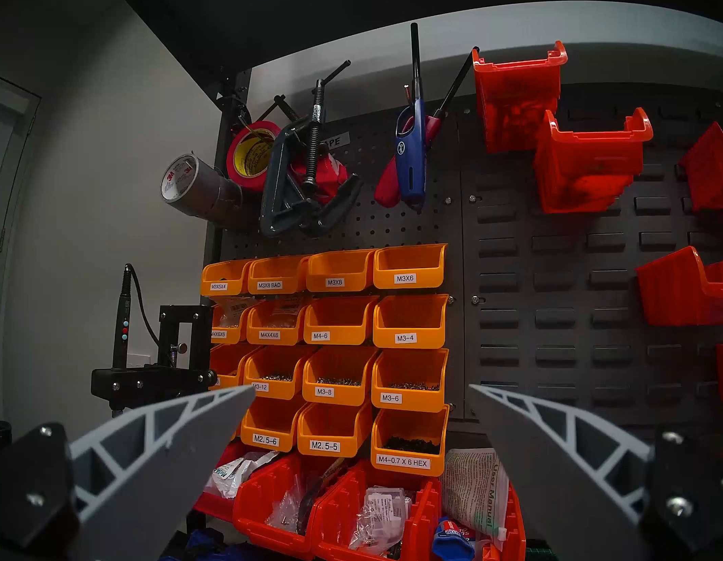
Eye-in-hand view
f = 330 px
The distance from the camera to the surface at (302,274) is 48 centimeters.
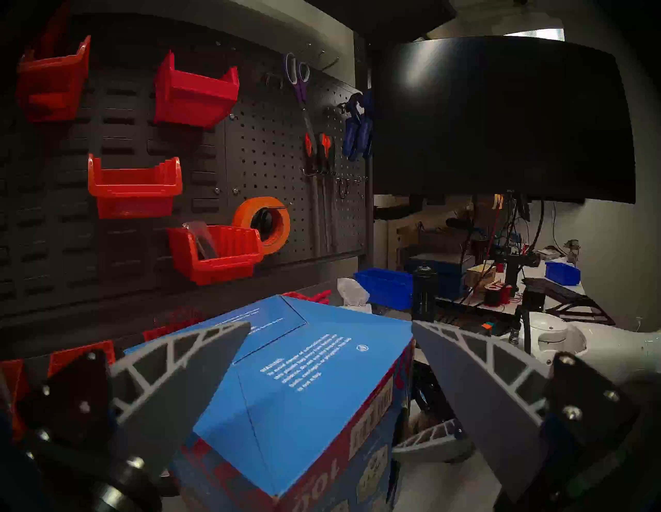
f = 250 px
The distance from the camera to the surface at (196,137) is 43 centimeters.
